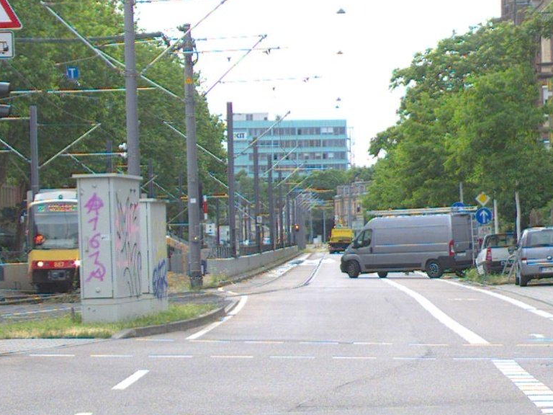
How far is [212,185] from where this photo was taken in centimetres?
7076

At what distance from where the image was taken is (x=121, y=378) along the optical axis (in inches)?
943

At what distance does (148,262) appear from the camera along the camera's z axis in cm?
3494

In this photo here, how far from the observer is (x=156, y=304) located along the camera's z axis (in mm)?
35477

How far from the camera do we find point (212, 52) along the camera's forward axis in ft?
197

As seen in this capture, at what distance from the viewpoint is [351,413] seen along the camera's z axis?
19002mm

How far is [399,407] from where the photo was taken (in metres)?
19.6

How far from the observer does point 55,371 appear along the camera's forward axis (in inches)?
988

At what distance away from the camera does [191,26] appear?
231 feet
